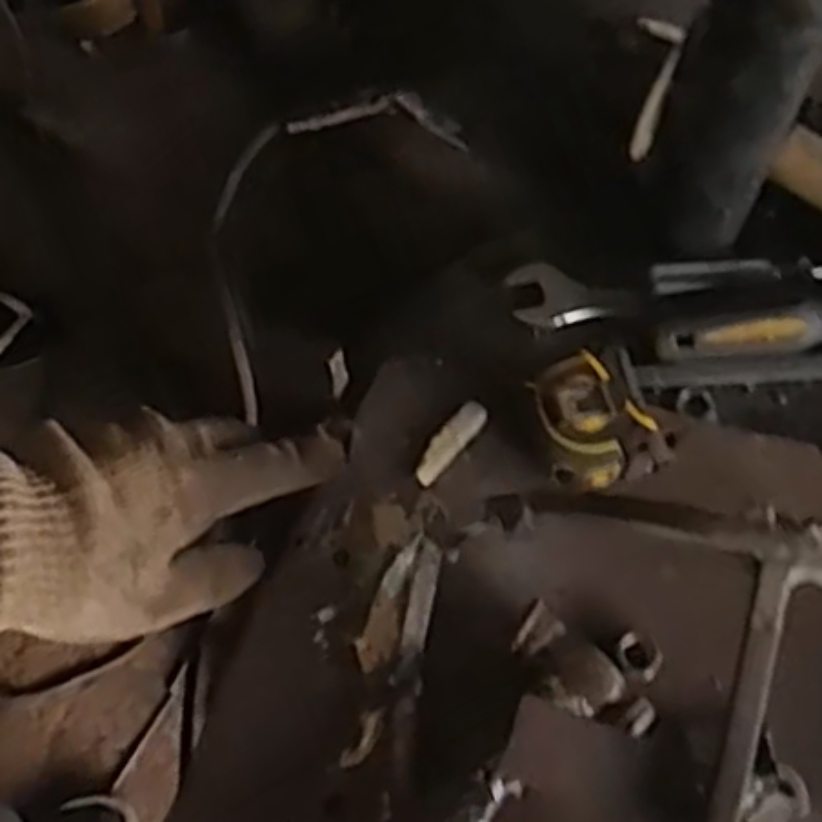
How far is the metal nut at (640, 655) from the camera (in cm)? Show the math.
Edges: (637, 633), (637, 686)
Real size ≈ 2.2 cm
Size in pixels = 686 − 633 = 53 px
Focal length ≈ 1080 px
Depth = focal length × real size ÷ size in pixels = 1080 × 2.2 ÷ 53 = 44.8 cm
